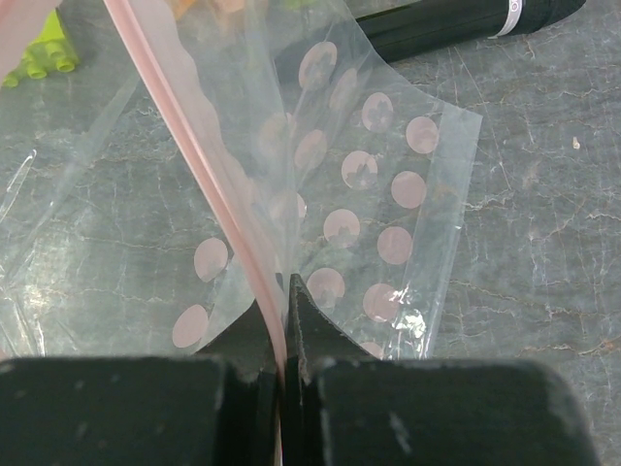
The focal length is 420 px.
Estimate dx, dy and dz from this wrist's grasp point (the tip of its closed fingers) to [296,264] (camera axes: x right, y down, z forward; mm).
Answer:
(0, 3, 120)

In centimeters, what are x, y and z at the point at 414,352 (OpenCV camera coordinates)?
(7.1, 8.2, 28.9)

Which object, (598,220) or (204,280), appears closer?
(204,280)

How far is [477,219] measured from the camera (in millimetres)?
309

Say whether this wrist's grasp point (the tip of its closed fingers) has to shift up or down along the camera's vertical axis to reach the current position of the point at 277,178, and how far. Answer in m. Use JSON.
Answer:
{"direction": "up", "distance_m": 0.052}

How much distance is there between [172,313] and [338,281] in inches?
4.21

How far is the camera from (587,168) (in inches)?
13.26

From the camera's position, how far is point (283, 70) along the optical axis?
0.893 feet

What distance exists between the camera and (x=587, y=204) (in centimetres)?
33.5

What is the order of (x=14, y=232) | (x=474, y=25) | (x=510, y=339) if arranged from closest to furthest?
1. (x=14, y=232)
2. (x=474, y=25)
3. (x=510, y=339)

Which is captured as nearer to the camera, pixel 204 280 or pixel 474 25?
pixel 204 280

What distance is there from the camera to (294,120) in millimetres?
274

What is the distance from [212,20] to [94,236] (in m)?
0.152

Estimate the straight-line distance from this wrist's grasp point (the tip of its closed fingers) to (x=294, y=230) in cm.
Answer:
12.2

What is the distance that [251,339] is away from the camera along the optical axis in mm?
87

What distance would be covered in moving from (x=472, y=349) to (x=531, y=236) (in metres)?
0.096

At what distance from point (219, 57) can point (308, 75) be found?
0.189 feet

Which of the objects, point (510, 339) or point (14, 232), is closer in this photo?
point (14, 232)

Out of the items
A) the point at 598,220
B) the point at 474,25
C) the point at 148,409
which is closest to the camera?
the point at 148,409

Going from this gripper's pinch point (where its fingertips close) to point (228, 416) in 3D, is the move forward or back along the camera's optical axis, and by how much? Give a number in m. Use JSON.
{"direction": "back", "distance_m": 0.110}

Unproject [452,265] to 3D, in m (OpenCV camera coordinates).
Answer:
(0.100, 0.023, 0.301)

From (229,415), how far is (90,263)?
235mm

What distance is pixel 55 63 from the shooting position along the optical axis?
233 millimetres

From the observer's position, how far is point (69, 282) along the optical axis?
9.30 inches

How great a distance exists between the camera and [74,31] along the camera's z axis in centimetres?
24.5

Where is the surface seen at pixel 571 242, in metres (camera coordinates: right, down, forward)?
(0.199, 0.007, 0.329)

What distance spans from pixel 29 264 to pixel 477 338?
29.5 centimetres
